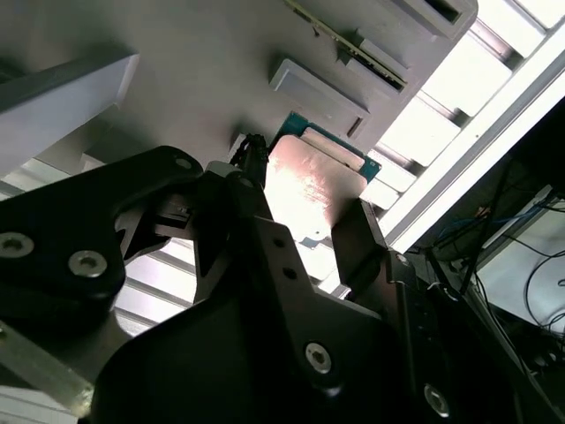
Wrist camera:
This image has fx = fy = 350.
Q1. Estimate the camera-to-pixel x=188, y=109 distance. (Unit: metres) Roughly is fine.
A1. 0.20

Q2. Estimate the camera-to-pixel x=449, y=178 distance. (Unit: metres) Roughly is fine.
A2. 0.24

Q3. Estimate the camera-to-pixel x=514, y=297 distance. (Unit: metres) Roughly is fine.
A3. 1.29

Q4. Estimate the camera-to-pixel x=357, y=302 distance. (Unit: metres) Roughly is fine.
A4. 0.12

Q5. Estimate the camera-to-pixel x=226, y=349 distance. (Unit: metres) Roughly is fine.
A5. 0.07

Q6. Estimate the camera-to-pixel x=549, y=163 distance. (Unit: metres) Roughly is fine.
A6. 0.93

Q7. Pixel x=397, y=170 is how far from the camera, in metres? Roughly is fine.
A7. 0.23

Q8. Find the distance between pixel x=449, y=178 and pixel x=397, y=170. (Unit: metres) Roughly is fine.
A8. 0.04

